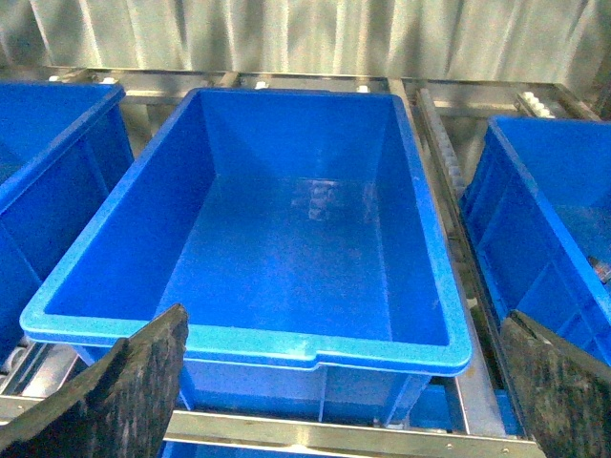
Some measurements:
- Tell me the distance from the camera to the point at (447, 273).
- 35.7 cm.
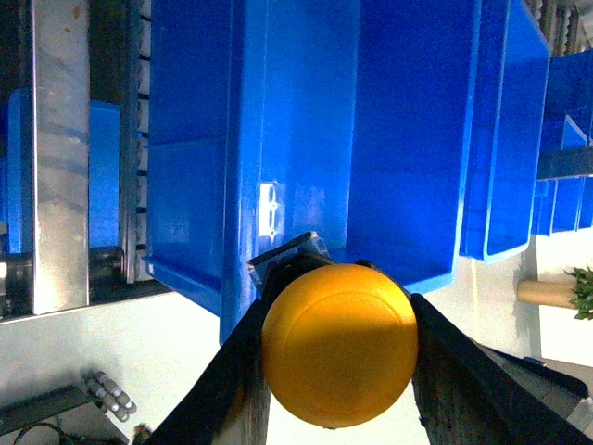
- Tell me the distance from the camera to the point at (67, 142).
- 27.8 cm.
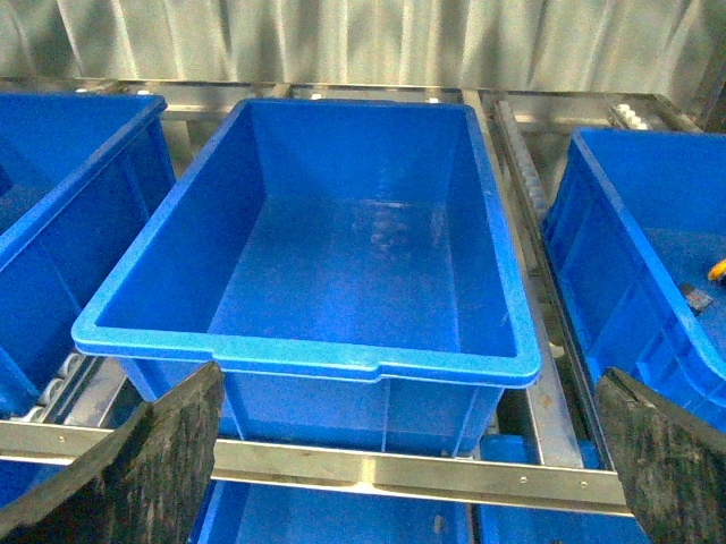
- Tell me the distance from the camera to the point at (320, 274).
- 63.7 cm.
